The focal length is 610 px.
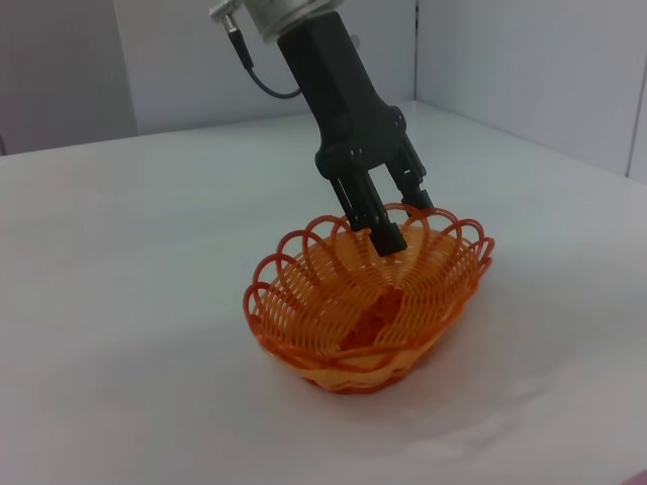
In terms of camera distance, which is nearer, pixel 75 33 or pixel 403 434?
pixel 403 434

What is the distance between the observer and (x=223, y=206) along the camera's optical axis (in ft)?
1.873

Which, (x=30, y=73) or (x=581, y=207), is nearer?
(x=581, y=207)

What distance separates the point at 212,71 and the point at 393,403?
0.626 metres

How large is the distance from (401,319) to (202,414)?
5.01 inches

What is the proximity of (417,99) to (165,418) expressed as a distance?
29.03 inches

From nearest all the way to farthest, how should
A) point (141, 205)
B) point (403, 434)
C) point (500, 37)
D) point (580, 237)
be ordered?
point (403, 434)
point (580, 237)
point (141, 205)
point (500, 37)

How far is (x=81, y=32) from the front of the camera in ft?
2.642

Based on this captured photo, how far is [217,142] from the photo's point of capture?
77.4 cm

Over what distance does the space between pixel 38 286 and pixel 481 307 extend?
30.9cm

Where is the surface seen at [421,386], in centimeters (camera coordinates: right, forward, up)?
(4.7, 32.0, -7.4)

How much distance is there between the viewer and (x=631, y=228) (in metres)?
0.483

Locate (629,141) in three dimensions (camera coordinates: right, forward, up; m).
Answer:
(0.279, 0.577, 0.095)

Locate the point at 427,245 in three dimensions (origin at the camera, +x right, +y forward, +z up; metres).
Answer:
(0.067, 0.423, -0.001)

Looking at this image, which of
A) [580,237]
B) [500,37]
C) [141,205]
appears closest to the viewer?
[580,237]

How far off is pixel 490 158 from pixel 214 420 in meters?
0.466

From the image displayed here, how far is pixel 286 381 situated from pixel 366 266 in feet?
0.385

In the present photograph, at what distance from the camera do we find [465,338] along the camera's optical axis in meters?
0.356

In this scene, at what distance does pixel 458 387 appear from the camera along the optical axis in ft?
1.041

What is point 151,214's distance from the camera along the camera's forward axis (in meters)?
0.560

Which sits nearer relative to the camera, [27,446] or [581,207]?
[27,446]

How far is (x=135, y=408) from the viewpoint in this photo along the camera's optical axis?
1.030 ft

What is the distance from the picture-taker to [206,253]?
0.480 metres
